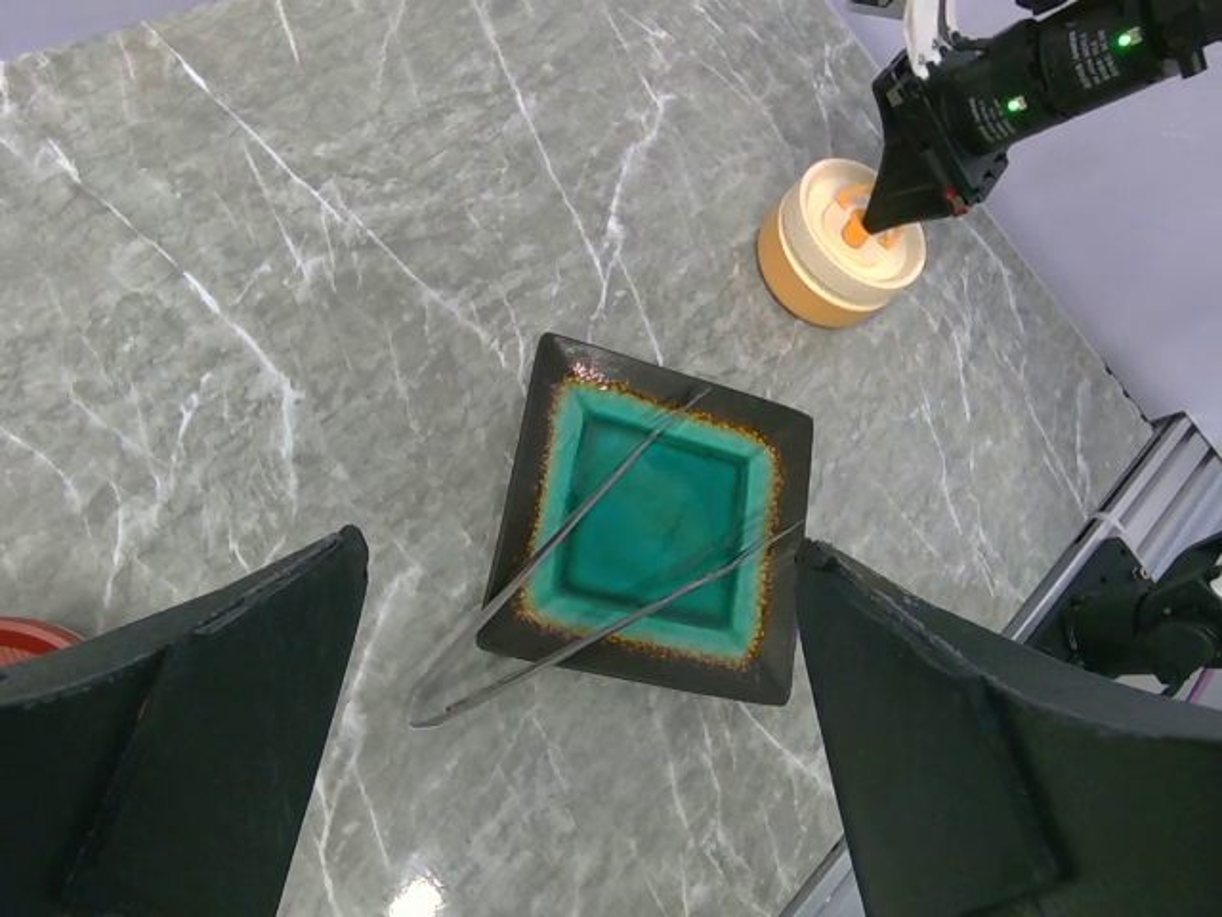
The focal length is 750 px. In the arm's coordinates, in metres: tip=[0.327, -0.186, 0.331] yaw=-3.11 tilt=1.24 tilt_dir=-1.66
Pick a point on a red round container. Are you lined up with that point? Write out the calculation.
Red round container: at (41, 635)
Going straight down, the gripper lands at: (415, 663)
Error right in the picture: about -0.166 m
Error up in the picture: about 0.000 m
Picture right, in the arm's axes = (cos(yaw), sin(yaw)) = (cos(-3.11), sin(-3.11)) = (-1.000, -0.032)
Picture up, in the arm's axes = (-sin(yaw), cos(yaw)) = (0.032, -1.000)
Move = error right * picture right + error up * picture up = -0.166 * (-1.000, -0.032) + 0.000 * (0.032, -1.000) = (0.166, 0.005) m
New position = tip + move = (0.327, -0.186) + (0.166, 0.005) = (0.493, -0.181) m
Length of the move = sqrt(0.166^2 + 0.005^2) = 0.166 m
Lined up (within 0.02 m)? 0.166 >= 0.02, so no
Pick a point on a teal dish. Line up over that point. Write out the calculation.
Teal dish: at (718, 486)
Going straight down, the gripper lands at: (415, 663)
Error right in the picture: about 0.193 m
Error up in the picture: about 0.126 m
Picture right, in the arm's axes = (cos(yaw), sin(yaw)) = (cos(-3.11), sin(-3.11)) = (-1.000, -0.032)
Picture up, in the arm's axes = (-sin(yaw), cos(yaw)) = (0.032, -1.000)
Move = error right * picture right + error up * picture up = 0.193 * (-1.000, -0.032) + 0.126 * (0.032, -1.000) = (-0.189, -0.132) m
New position = tip + move = (0.327, -0.186) + (-0.189, -0.132) = (0.138, -0.318) m
Length of the move = sqrt((-0.189)^2 + (-0.132)^2) = 0.231 m
Lined up to begin with (within 0.02 m)? 0.231 >= 0.02, so no
